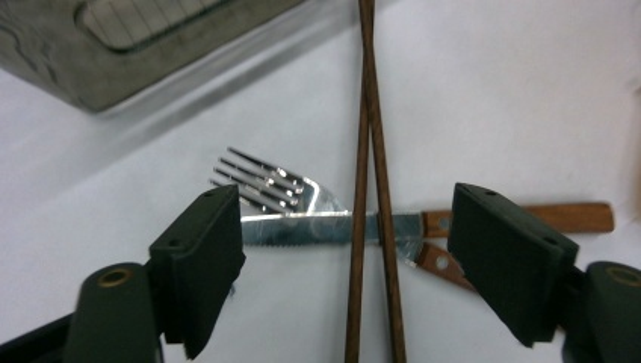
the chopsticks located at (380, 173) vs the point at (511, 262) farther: chopsticks located at (380, 173)
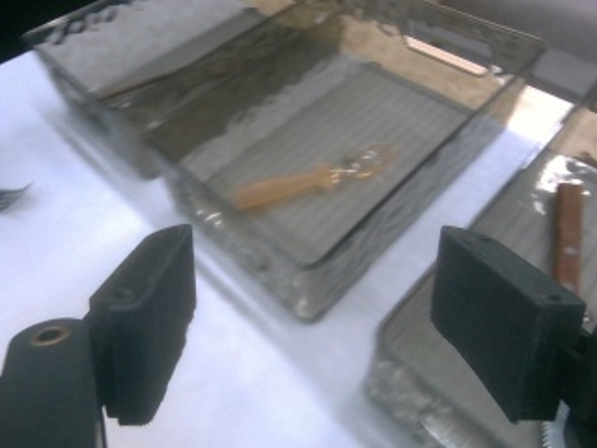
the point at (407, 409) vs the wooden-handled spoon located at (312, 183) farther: wooden-handled spoon located at (312, 183)
